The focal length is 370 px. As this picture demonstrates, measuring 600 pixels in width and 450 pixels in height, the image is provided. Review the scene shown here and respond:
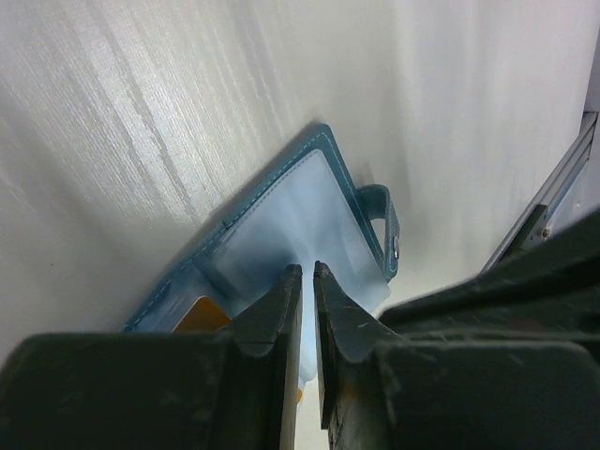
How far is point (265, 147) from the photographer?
132 millimetres

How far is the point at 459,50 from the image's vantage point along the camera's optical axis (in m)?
0.209

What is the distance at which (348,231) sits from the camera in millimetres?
169

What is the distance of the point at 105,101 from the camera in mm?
93

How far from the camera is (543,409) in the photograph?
0.030m

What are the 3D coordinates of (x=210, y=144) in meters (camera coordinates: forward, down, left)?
(0.117, -0.026, 0.030)

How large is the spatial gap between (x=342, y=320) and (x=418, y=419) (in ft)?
0.192

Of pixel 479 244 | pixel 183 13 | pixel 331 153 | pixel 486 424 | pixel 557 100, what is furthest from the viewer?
pixel 557 100

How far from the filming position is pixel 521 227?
398 mm

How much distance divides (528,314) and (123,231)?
14.9cm

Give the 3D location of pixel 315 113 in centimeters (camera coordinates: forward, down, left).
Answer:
(14.5, -4.4, -0.4)

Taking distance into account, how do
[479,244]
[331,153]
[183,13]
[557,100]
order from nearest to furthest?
[183,13] < [331,153] < [479,244] < [557,100]

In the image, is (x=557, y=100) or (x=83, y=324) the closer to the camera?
(x=83, y=324)

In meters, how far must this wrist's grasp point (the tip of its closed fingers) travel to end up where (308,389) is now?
0.079

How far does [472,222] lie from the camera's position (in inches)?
11.72

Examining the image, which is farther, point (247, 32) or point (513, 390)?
point (247, 32)

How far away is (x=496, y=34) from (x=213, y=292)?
0.793 ft

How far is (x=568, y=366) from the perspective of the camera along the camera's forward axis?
32 millimetres

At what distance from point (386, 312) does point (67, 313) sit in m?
0.127

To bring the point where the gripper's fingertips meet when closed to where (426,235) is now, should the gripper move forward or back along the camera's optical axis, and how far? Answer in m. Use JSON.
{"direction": "forward", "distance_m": 0.094}

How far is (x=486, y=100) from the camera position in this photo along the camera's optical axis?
25.3 cm

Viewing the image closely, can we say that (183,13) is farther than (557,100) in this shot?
No

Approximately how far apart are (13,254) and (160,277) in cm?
3.9

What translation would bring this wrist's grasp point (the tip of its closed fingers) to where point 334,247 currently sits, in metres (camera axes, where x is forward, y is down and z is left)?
(0.016, -0.009, -0.012)

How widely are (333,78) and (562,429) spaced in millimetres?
139

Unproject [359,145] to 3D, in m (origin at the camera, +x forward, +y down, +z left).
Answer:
(0.169, -0.037, -0.025)

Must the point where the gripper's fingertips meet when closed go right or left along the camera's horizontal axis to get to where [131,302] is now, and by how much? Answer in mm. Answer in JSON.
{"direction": "left", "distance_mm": 54}
